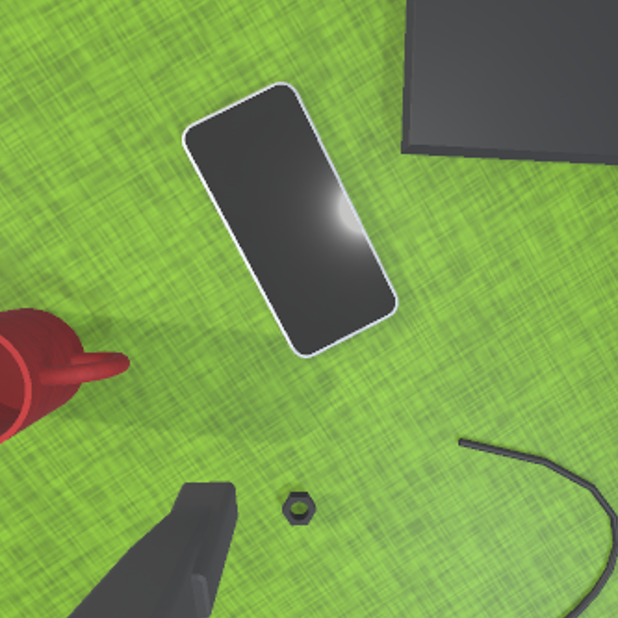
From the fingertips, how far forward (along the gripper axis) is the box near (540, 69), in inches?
12.0 in.
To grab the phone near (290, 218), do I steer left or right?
Left.
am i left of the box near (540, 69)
Yes.
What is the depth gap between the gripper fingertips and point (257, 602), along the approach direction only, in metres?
0.229 m.
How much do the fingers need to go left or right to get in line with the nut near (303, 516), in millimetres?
64 mm to the left.
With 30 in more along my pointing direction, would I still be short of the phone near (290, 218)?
No.
